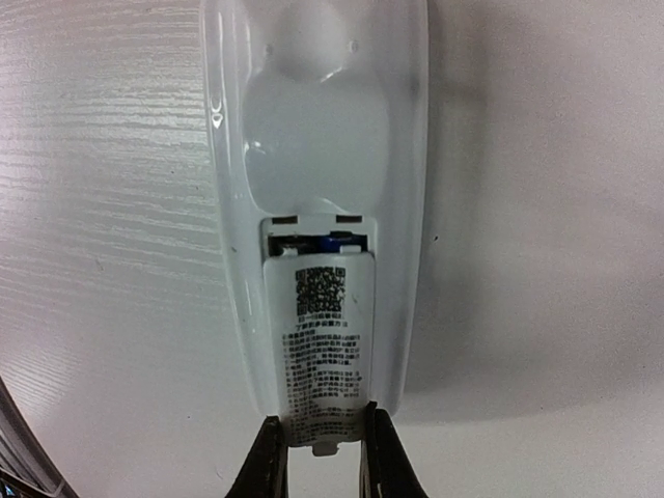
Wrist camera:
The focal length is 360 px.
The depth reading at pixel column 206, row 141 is 8.9 cm.
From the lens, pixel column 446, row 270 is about 10.2 cm away.
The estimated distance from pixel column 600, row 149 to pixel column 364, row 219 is 7.9 cm.
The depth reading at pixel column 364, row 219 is 7.3 cm.
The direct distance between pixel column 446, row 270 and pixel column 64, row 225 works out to 12.8 cm.
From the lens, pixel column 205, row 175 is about 9.3 cm away.
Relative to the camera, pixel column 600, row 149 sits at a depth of 8.3 cm.
